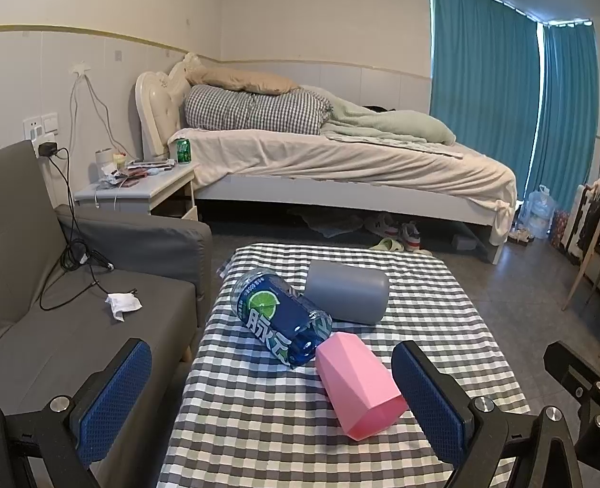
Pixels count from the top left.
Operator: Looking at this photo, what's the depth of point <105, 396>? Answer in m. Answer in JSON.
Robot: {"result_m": 0.06}
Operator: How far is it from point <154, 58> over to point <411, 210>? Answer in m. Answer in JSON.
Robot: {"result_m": 1.70}
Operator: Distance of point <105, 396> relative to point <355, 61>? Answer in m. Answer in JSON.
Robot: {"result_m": 3.01}
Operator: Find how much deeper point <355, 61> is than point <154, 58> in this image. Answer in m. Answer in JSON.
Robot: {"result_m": 1.07}
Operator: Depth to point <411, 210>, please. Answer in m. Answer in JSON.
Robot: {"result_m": 1.46}
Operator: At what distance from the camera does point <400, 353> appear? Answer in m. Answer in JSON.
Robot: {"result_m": 0.11}
